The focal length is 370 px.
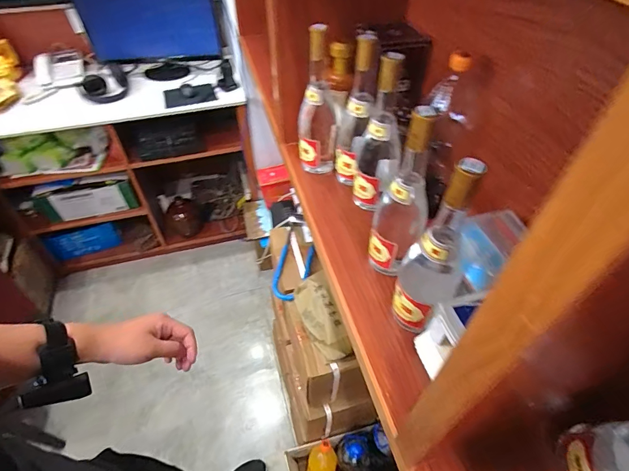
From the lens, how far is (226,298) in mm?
1797

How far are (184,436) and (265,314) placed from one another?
555 mm

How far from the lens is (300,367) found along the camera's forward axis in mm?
979

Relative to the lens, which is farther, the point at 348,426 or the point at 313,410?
the point at 348,426

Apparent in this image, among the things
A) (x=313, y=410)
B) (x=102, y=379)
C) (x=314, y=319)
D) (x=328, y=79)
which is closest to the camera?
(x=328, y=79)

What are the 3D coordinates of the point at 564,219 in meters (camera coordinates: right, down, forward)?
(0.102, -0.006, 0.152)

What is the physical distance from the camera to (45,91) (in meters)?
1.558

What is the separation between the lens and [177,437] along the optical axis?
134.9cm

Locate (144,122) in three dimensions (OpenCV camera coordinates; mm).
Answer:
(-671, -448, 1479)

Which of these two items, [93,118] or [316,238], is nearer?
[316,238]

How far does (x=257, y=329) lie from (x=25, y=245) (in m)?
1.102

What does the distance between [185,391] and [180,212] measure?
0.834 meters

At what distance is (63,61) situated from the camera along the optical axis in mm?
1714

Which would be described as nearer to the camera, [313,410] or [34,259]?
[313,410]

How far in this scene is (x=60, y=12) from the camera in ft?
5.593

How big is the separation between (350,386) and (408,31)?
81.9 cm

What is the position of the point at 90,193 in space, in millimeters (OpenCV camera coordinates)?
(-987, -183, 1652)

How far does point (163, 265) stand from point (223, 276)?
12.58 inches

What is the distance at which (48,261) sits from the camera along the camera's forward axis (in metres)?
1.778

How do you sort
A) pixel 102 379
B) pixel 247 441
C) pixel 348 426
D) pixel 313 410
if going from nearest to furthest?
pixel 313 410 < pixel 348 426 < pixel 247 441 < pixel 102 379

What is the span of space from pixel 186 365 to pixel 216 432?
1.012 metres

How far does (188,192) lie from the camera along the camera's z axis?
7.545ft

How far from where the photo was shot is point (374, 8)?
2.285 ft
